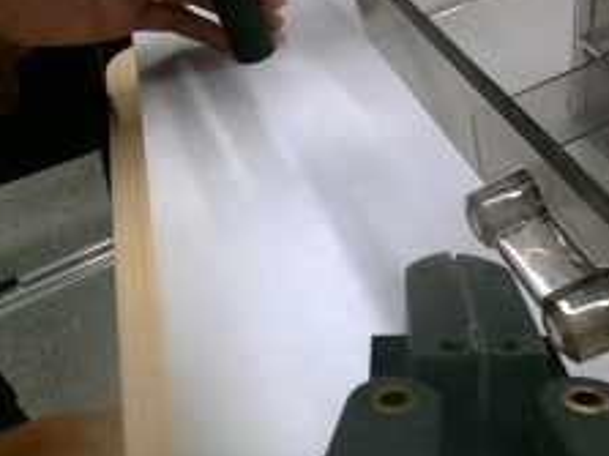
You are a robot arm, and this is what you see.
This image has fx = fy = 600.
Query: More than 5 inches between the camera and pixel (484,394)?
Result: No.
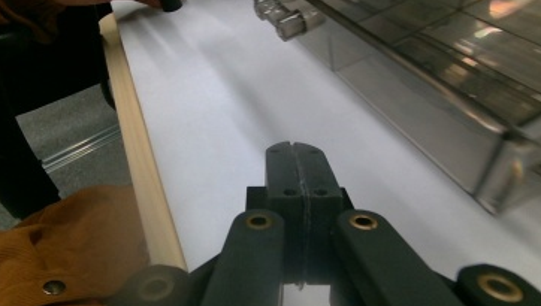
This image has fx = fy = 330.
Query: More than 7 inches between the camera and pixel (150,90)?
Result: Yes.
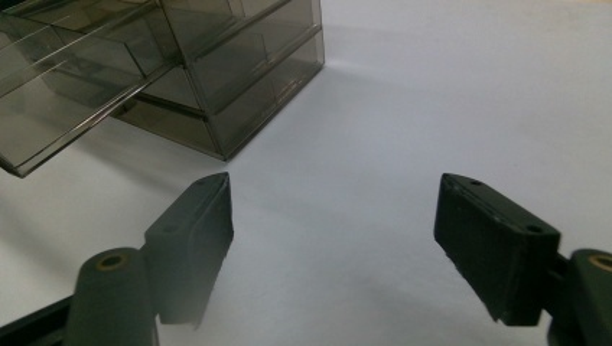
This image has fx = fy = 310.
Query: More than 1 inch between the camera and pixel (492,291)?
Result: Yes.
